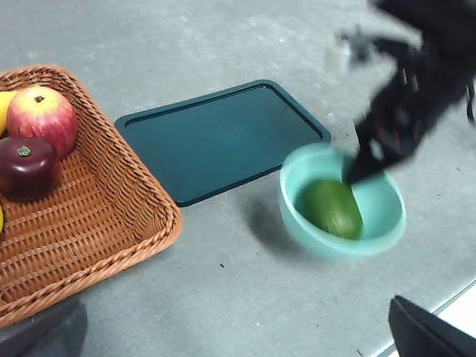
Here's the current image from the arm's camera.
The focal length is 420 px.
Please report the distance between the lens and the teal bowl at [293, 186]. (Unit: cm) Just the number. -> 42.8
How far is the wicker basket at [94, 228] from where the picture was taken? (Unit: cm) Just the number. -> 42.3
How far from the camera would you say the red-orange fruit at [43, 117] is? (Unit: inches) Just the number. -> 16.5
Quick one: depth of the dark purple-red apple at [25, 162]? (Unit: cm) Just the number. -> 38.7
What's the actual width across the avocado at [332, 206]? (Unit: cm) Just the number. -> 5.5
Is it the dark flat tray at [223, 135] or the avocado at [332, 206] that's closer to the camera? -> avocado
